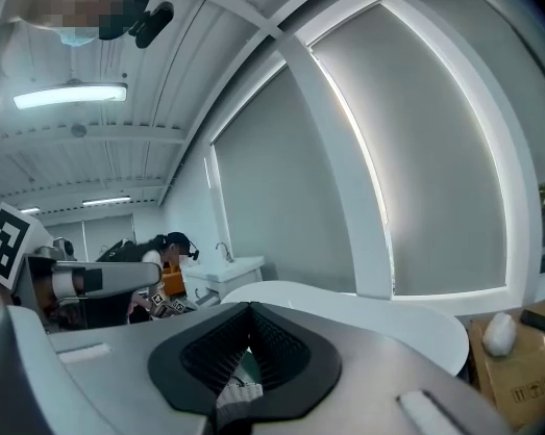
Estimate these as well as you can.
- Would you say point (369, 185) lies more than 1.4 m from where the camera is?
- no
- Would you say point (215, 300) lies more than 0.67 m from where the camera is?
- yes
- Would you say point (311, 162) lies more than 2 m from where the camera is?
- no
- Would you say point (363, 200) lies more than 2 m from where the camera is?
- no
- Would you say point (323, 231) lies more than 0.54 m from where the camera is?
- yes
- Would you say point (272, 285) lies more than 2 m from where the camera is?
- no
